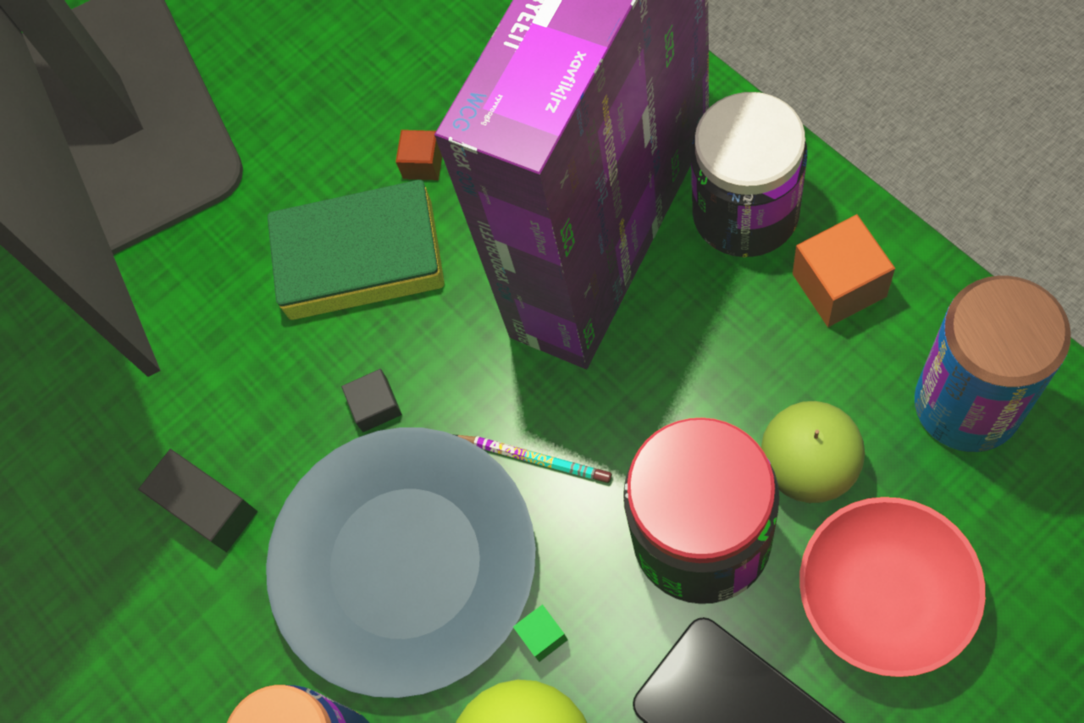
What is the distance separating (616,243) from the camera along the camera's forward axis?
2.591 feet

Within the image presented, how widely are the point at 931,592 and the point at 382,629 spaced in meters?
0.334

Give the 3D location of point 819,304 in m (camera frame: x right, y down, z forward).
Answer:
(0.180, -0.037, 0.829)

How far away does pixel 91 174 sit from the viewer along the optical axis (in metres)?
0.941

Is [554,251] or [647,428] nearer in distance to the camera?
[554,251]

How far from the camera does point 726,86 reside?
915 millimetres

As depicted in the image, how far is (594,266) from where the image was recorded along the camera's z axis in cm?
76.3

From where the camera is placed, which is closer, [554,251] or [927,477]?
[554,251]

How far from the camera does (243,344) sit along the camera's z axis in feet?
2.902

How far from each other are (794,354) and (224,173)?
16.78 inches

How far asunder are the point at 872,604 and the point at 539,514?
21.1 centimetres

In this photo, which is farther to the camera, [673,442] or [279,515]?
[279,515]

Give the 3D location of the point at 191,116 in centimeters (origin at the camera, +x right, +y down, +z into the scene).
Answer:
(-26.0, -18.2, 95.0)

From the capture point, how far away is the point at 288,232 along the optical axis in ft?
2.888

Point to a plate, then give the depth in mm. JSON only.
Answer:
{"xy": [400, 562], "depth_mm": 808}

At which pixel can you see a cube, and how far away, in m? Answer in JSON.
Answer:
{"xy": [540, 632], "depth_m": 0.763}

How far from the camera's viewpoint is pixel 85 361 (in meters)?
0.895

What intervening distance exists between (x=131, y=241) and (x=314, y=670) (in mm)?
347

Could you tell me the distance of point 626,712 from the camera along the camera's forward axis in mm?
761
